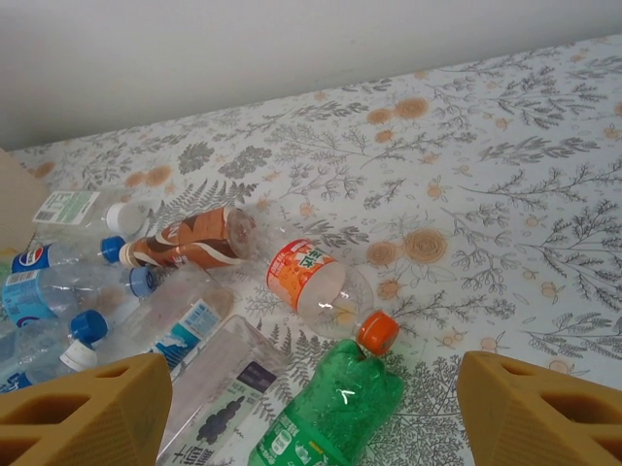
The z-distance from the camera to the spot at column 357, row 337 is twenty-nine centimetres.
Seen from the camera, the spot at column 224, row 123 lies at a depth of fifty-seven centimetres.
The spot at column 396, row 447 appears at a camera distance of twenty-eight centimetres.
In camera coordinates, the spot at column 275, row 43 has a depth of fifty-five centimetres.
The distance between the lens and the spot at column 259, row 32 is fifty-four centimetres.
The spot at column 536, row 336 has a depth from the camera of twenty-nine centimetres.
